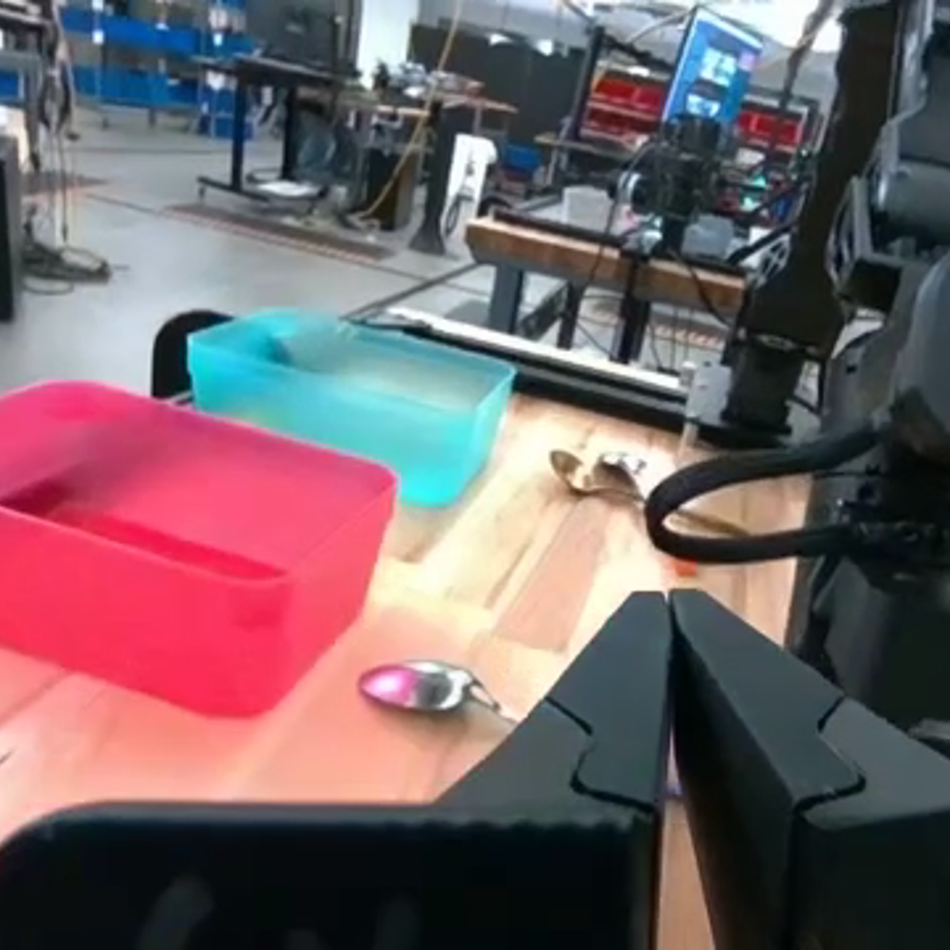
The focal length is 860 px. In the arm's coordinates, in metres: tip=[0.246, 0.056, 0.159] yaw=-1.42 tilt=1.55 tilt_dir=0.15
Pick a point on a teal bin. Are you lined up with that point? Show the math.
Teal bin: pixel (418, 412)
Spot straight below the gripper: below the image
Gap right in the image ≈ -0.098 m
Gap up in the image ≈ 0.390 m
Image right, in the arm's axes = (cos(yaw), sin(yaw)) = (cos(-1.42), sin(-1.42)) = (0.150, -0.989)
Image up, in the arm's axes = (-sin(yaw), cos(yaw)) = (0.989, 0.150)
Move = gap right · image right + gap up · image up = -0.098 · (0.150, -0.989) + 0.390 · (0.989, 0.150) = (0.371, 0.155) m
New position = tip + move = (0.246, 0.056) + (0.371, 0.155) = (0.617, 0.211) m
Distance to move = √(0.371² + 0.155²) = 0.402 m
Lined up (within 0.02 m)? 0.402 ≥ 0.02, so no
